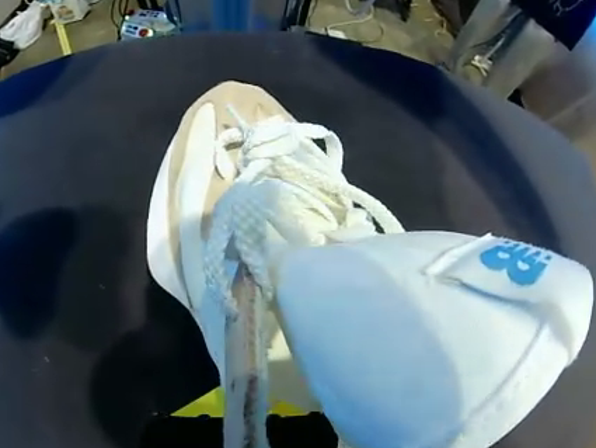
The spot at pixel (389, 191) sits 9.2 inches from the camera.
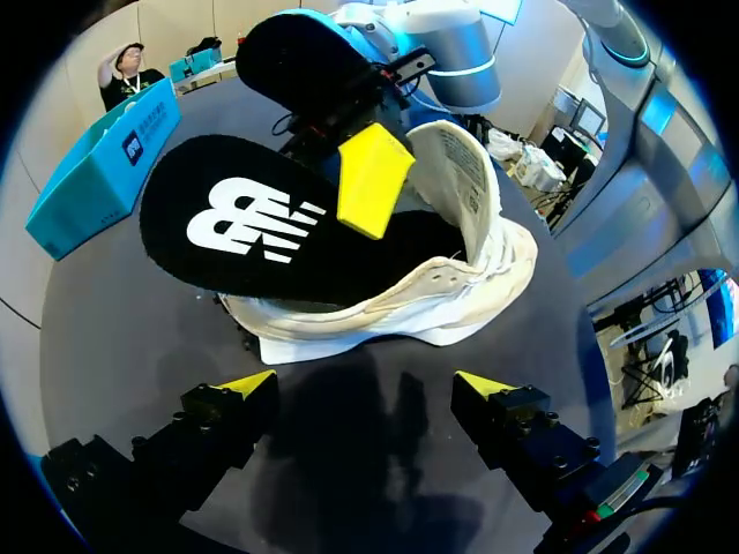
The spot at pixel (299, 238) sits 3.4 inches from the camera.
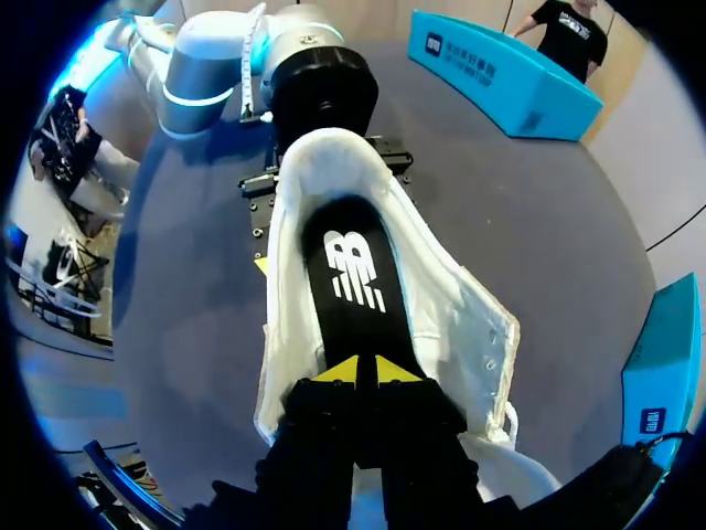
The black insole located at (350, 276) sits 4.8 inches from the camera.
